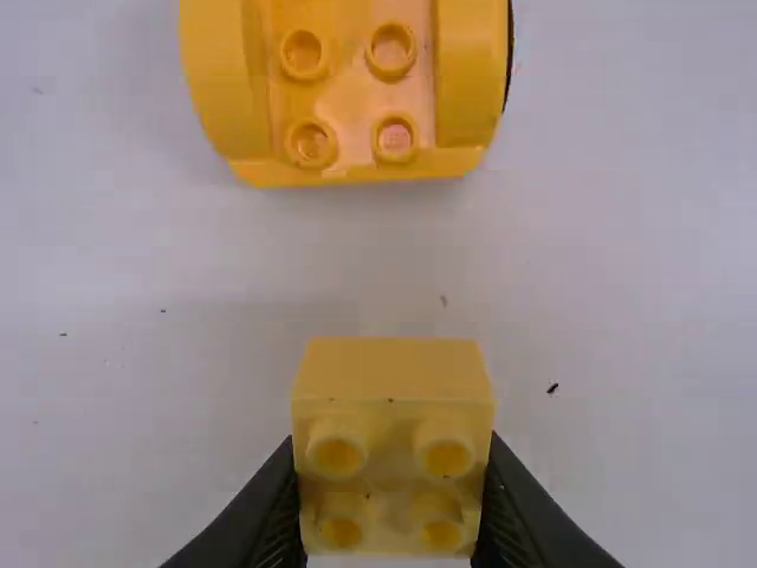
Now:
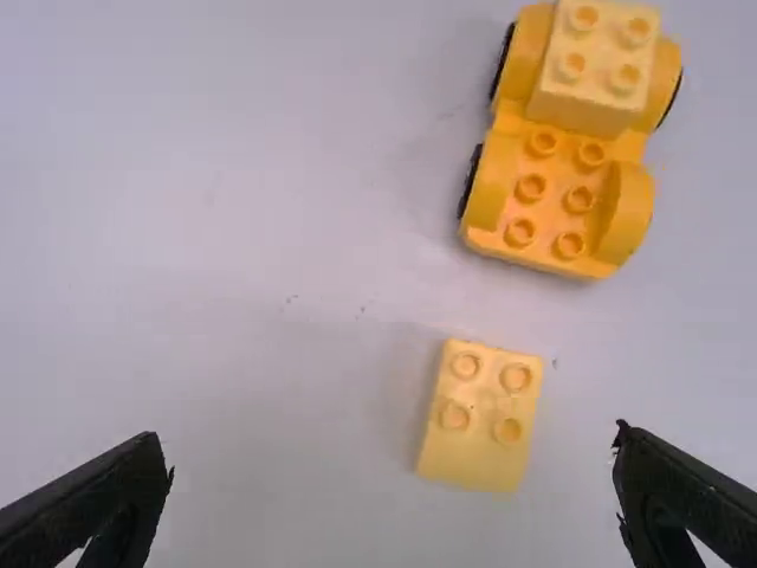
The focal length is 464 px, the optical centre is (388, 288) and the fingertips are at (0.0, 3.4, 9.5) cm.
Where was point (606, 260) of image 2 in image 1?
[460, 142]
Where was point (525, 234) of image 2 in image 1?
[321, 144]
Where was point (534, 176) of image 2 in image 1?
[298, 37]
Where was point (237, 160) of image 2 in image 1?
out of view
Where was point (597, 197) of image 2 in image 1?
[422, 32]
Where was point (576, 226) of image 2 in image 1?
[399, 100]
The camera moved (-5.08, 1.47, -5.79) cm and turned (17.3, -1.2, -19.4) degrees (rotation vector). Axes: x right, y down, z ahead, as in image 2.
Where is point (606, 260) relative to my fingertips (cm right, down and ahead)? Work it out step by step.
Match in image 1: (460, 142)
Lens distortion: small
Without the rotation = (460, 142) rotated by (-17.3, 1.2, 19.4) degrees = (487, 316)
Disparity in x = 487 - 606 = -119 px
Pixels from centre = 487 - 388 = 99 px
Depth = (focal length * move right - pixels from centre * move ahead) / disparity = (464 * (-5.08) - 99 * (-5.79)) / (-119) = (-2357.12 - (-573.21)) / (-119) = -1783.91 / (-119) = 15.0 cm
Right of the camera = (x - centre x) * depth / focal length = (606 - 388) * 15.0 / 464 = 7.0 cm
Down from the camera = (y - centre y) * depth / focal length = (260 - 288) * 15.0 / 464 = -0.9 cm
From the fingertips = (right, down, depth) - fingertips = (7.0, -0.9, 15.0) - (0.0, 3.4, 9.5) = (7.0, -4.3, 5.5) cm
Between the fingers? no
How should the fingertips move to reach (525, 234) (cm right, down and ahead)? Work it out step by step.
Match in image 1: (321, 144)
Lens distortion: small
Without the rotation = (321, 144) rotated by (-17.3, 1.2, 19.4) degrees = (360, 275)
Disparity in x = 360 - 525 = -165 px
Pixels from centre = 360 - 388 = -28 px
Depth = (focal length * move right - pixels from centre * move ahead) / disparity = (464 * (-5.08) - (-28) * (-5.79)) / (-165) = (-2357.12 - 162.12) / (-165) = -2519.24 / (-165) = 15.3 cm
Right of the camera = (x - centre x) * depth / focal length = (525 - 388) * 15.3 / 464 = 4.5 cm
Down from the camera = (y - centre y) * depth / focal length = (234 - 288) * 15.3 / 464 = -1.8 cm
From the fingertips = (right, down, depth) - fingertips = (4.5, -1.8, 15.3) - (0.0, 3.4, 9.5) = (4.5, -5.2, 5.8) cm
Between the fingers? no
